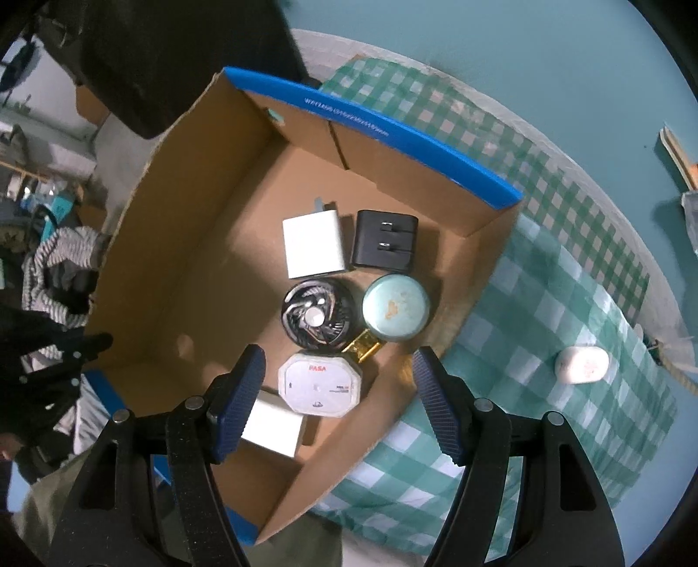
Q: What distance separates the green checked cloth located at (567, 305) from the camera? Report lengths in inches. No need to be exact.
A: about 8 in
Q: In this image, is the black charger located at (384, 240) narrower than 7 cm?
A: yes
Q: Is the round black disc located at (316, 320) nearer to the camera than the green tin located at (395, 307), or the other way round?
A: the green tin
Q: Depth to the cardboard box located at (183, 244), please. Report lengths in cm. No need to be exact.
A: about 23 cm
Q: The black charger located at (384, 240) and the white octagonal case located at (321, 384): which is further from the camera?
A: the white octagonal case
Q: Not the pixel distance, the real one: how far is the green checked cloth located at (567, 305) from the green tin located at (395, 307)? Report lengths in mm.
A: about 196 mm
